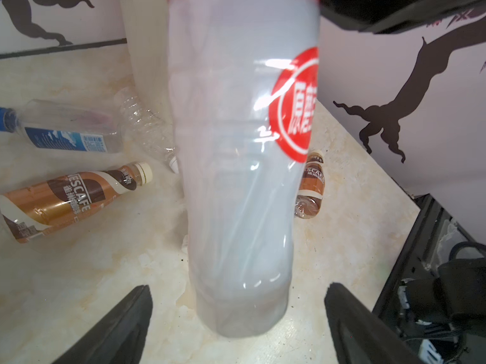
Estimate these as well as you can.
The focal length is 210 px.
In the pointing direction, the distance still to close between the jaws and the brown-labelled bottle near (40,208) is 13 cm.
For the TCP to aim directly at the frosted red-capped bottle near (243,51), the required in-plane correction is 0 cm to the right and 9 cm up.
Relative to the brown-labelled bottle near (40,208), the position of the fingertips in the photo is lower.
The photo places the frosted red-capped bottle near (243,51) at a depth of 7 cm.
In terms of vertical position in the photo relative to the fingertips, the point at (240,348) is further down.
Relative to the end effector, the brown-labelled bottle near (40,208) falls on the left.
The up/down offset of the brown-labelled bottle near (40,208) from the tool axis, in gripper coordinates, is 5 cm down.
